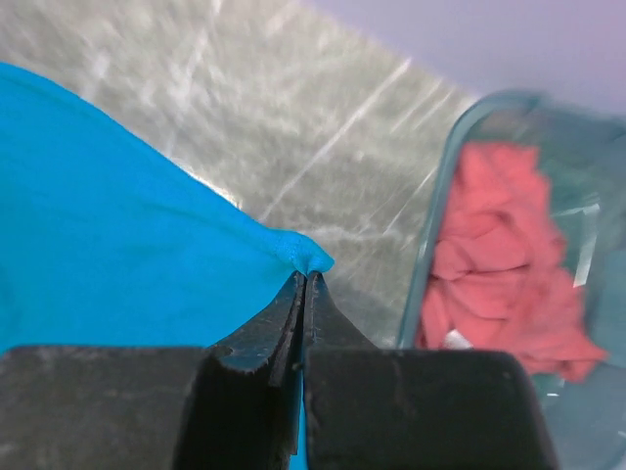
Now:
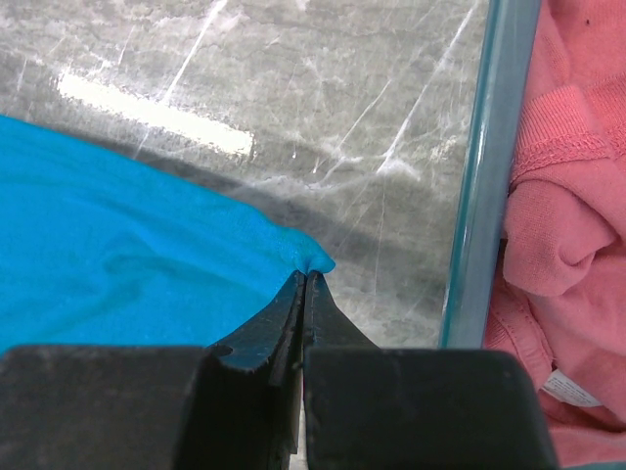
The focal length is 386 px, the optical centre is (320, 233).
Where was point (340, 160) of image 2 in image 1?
[368, 225]
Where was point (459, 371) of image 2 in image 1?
on the gripper
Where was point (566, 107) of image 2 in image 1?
[458, 218]
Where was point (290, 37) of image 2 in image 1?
[353, 168]
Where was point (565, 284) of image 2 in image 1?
[453, 276]
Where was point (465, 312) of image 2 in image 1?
[418, 283]
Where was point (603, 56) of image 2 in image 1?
[474, 203]
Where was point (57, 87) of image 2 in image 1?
[240, 168]
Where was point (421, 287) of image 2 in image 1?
[397, 291]
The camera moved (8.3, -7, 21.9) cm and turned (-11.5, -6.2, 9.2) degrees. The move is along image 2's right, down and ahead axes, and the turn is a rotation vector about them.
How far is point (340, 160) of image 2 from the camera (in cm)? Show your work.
Same point in image 1: (368, 225)
Lens distortion: small
With the camera's turn undone = (368, 225) rotated by (11.5, 6.2, -9.2) degrees = (405, 134)
Disparity in x = 405 - 340 = 65 px
Pixels from centre = 405 - 320 = 85 px
Depth = (focal length × move right - pixels from centre × move ahead) / disparity = (386 × 8.3 - 85 × 21.9) / 65 = (3203.8 - 1861.5) / 65 = 1342.3 / 65 = 20.7 cm
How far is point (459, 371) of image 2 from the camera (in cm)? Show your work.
Same point in image 1: it moves with the camera, so can't triangulate
Depth by eye ≈ 3.2 cm
